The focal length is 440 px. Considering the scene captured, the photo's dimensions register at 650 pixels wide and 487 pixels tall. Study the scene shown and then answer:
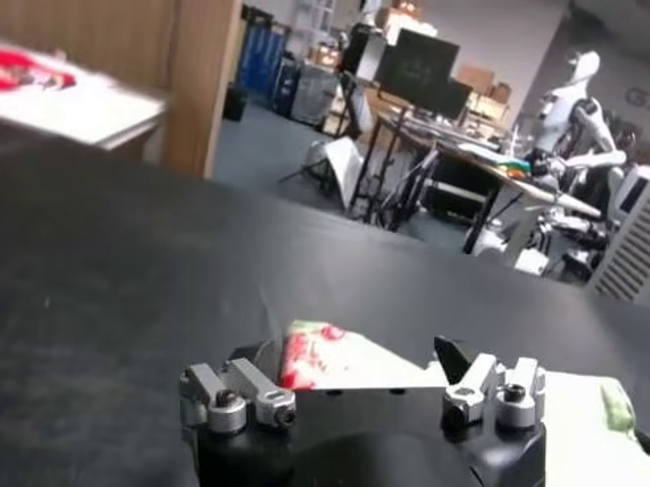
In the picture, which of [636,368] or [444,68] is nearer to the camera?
[636,368]

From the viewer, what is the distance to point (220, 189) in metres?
0.603

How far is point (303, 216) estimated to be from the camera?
2.006 feet

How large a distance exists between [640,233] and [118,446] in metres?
1.646

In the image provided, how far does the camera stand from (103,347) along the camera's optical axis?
0.932ft

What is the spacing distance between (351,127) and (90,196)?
3.766 m

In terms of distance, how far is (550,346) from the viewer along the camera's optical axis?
488mm

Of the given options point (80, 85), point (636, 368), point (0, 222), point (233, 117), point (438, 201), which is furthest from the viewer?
point (233, 117)

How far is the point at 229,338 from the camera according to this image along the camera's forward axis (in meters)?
0.333

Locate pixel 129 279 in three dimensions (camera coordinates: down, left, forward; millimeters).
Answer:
(30, 160, 360)

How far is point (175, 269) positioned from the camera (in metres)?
0.396

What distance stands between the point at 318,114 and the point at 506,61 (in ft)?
11.654

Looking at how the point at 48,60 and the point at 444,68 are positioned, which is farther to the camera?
the point at 444,68

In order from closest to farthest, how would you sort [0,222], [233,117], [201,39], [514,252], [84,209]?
1. [0,222]
2. [84,209]
3. [201,39]
4. [514,252]
5. [233,117]

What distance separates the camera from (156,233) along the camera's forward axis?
1.458ft

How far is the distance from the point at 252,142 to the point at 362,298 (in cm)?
429.0

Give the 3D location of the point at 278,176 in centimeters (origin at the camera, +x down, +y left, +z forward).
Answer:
(-57.1, 39.3, 374.5)

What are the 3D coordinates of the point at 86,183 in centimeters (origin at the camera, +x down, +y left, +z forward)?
(-6.8, 26.8, 49.8)

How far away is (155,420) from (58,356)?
0.075 m

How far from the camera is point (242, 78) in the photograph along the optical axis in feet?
25.607

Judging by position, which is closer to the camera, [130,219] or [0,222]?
[0,222]

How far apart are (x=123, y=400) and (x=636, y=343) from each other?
2.080 ft

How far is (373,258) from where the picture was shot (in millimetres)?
554
